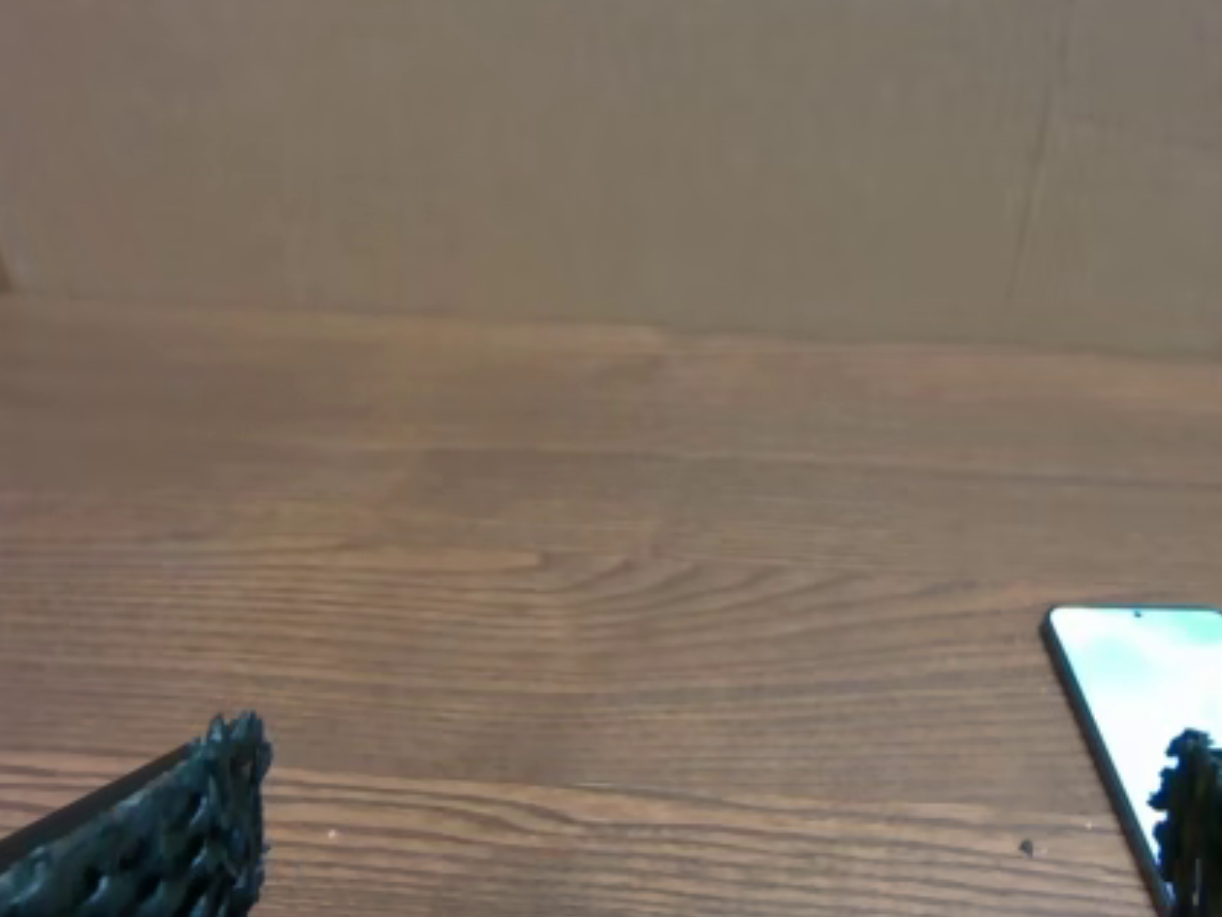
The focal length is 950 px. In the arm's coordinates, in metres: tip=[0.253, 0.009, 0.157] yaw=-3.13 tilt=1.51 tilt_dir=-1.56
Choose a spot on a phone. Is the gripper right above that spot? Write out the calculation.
Phone: at (1165, 673)
Going straight down, the gripper lands: below the image
Offset right in the image ~ 0.170 m
Offset up in the image ~ 0.195 m
Image right, in the arm's axes = (cos(yaw), sin(yaw)) = (cos(-3.13), sin(-3.13)) = (-1.000, -0.012)
Image up, in the arm's axes = (-sin(yaw), cos(yaw)) = (0.012, -1.000)
Move = offset right * image right + offset up * image up = 0.170 * (-1.000, -0.012) + 0.195 * (0.012, -1.000) = (-0.168, -0.197) m
New position = tip + move = (0.253, 0.009) + (-0.168, -0.197) = (0.085, -0.188) m
Length of the move = sqrt((-0.168)**2 + (-0.197)**2) = 0.259 m
Lined up (within 0.02 m)? 0.259 >= 0.02, so no
